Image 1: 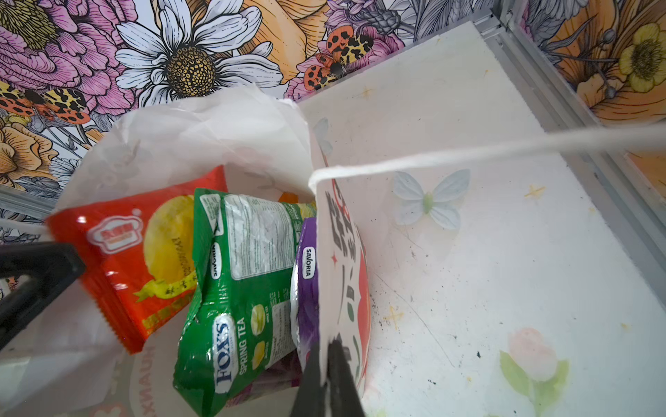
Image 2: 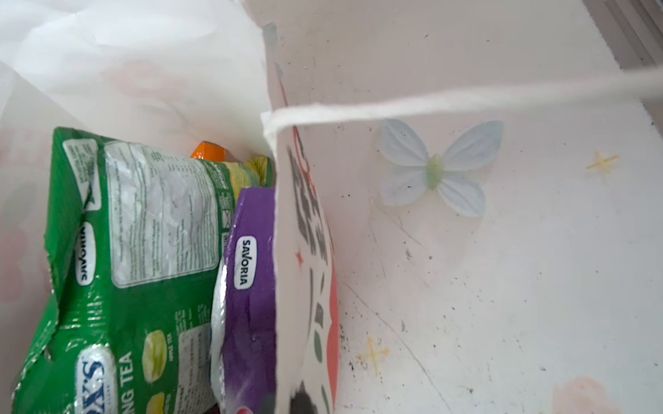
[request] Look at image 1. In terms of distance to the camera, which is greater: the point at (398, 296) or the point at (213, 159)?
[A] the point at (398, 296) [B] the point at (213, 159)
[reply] A
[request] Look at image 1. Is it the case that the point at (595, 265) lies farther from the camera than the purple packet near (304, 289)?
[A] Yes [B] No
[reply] A
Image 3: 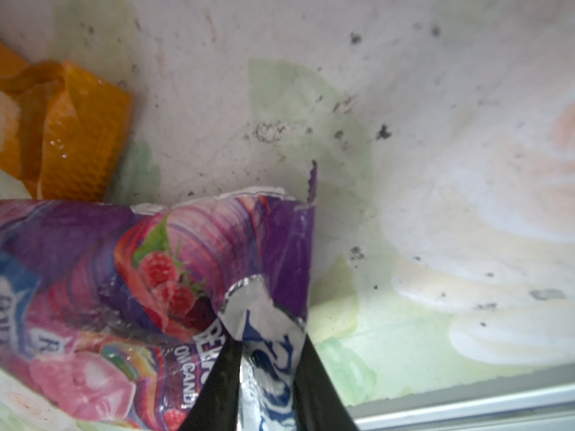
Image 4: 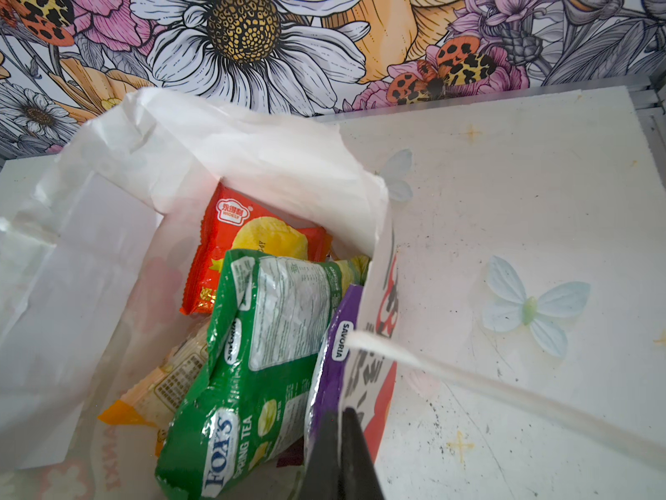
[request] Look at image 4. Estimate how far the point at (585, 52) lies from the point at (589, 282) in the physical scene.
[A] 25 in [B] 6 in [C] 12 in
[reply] C
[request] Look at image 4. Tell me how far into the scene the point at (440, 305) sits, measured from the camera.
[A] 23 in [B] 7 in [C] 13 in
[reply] C
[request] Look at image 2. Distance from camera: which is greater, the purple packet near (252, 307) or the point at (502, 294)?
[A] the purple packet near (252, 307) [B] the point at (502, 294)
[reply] B
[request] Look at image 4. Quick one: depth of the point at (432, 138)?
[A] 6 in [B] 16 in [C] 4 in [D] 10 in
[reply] B
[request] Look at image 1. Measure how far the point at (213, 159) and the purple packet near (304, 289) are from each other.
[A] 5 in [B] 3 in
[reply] A
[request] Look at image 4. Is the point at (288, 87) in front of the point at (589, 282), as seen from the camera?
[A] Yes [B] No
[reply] B
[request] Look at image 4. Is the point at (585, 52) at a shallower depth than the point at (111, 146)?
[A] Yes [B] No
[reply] B
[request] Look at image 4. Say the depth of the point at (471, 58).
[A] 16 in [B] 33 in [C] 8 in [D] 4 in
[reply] A
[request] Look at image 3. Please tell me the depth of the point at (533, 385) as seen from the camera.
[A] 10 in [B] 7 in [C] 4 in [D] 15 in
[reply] C
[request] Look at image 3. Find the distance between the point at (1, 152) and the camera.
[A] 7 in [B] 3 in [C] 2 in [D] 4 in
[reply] B
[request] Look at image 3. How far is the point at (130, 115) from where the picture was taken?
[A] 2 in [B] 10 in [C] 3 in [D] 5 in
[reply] C
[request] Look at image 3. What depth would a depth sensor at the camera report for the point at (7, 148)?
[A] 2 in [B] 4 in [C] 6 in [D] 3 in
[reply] D
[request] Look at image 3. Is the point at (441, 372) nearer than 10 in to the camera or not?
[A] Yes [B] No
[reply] A
